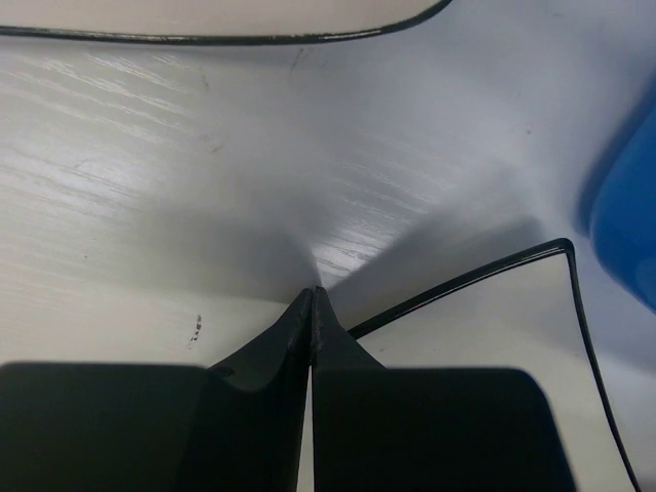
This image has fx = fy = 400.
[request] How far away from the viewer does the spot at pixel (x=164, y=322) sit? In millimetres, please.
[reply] ~142 millimetres
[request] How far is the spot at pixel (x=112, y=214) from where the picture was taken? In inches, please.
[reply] ~4.7 inches
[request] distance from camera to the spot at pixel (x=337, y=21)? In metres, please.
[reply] ~0.106 metres
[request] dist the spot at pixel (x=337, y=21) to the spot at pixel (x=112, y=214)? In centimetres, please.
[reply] ~8.5 centimetres
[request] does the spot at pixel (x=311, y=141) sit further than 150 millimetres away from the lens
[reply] no
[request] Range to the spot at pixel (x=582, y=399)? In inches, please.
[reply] ~8.2 inches
